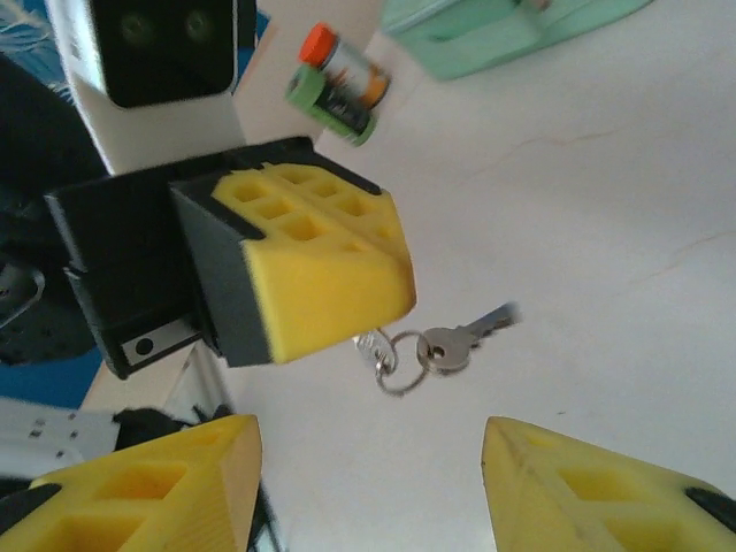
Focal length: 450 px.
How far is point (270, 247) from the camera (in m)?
0.105
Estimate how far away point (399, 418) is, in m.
0.358
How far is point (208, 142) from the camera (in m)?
0.155
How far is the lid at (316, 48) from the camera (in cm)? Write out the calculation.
Actual size ≈ 4.8 cm
Endpoints: (309, 63), (328, 26)
Apparent size = sqrt((328 - 309)^2 + (63 - 26)^2) = 42 px
Depth = focal length * actual size / apparent size = 450 * 4.8 / 42 = 51.4 cm
